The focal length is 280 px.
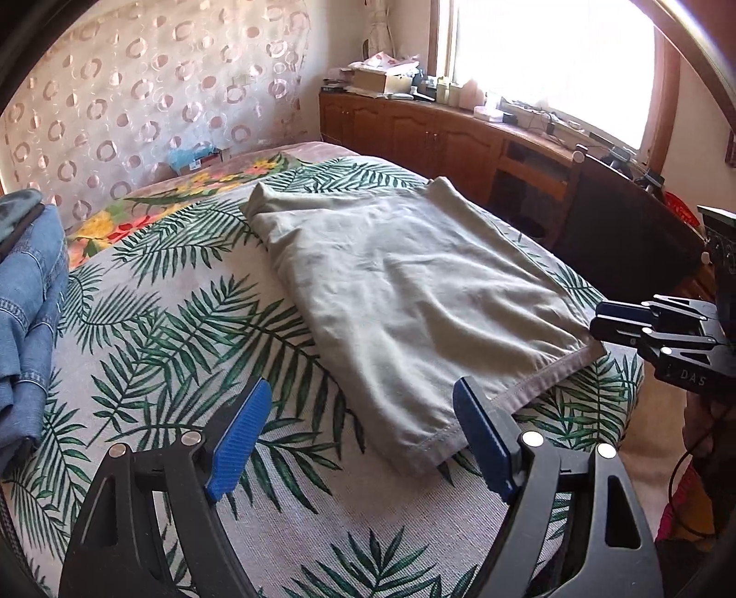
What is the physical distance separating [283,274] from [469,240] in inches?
6.44

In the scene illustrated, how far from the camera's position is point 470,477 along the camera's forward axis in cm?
11.4

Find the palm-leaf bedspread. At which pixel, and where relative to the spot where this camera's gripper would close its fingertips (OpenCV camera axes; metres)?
(175, 331), offset (-0.129, -0.020, 0.036)

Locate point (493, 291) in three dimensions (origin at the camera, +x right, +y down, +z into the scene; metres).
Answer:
(0.094, -0.013, 0.188)

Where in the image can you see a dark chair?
(630, 226)

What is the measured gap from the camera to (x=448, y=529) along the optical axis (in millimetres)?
96

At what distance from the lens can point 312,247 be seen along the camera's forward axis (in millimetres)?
184

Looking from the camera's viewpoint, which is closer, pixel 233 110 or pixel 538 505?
pixel 538 505

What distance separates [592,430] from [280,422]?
0.189 meters

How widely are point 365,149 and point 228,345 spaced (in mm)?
1790

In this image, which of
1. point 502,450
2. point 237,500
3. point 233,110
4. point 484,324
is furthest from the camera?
point 233,110

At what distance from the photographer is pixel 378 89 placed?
131.1 cm

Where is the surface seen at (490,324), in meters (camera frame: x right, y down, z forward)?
(0.083, 0.010, 0.169)

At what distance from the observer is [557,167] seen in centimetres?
82.1

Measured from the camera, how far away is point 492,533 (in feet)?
0.303

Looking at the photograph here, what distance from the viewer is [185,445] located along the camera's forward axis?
0.063 metres

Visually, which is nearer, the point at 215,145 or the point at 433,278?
the point at 433,278

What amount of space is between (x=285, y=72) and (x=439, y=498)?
217.9 cm

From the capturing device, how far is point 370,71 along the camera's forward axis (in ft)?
4.121

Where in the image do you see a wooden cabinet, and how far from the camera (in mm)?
(441, 134), 1156 mm
